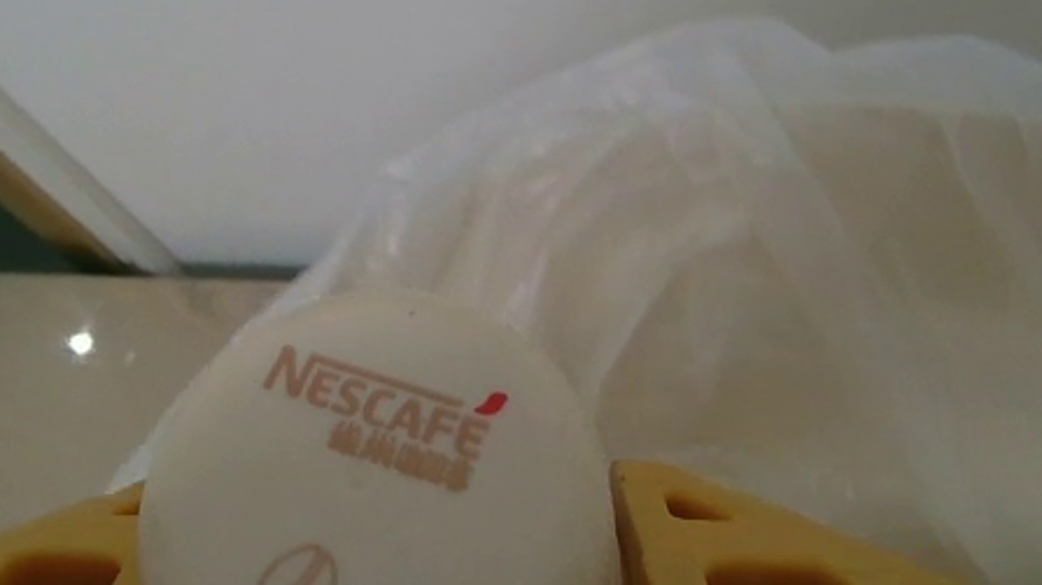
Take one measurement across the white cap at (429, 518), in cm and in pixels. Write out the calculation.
True size ≈ 3.3 cm
Edges: (141, 518), (611, 518)
Size in the image = 611 - 141 = 470 px
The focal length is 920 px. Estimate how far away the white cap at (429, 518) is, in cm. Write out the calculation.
Distance = focal length × true size / size in the image = 920 × 3.3 / 470 = 6.5 cm
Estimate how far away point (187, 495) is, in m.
0.06
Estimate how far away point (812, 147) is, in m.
0.19
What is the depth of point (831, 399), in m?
0.25
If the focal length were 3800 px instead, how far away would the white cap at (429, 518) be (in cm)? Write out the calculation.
Distance = focal length × true size / size in the image = 3800 × 3.3 / 470 = 26.7 cm
